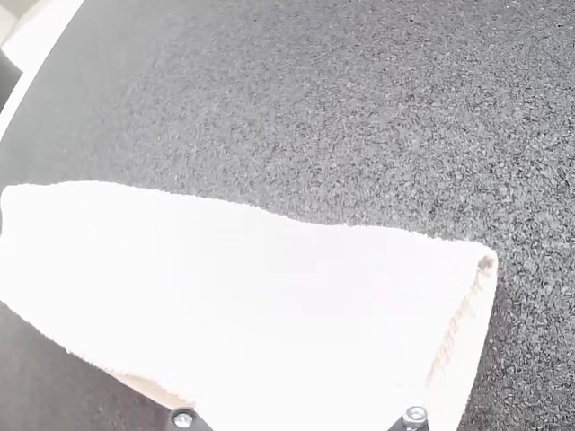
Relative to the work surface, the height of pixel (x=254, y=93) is 0.0 in.
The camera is 6.8 in above the work surface.
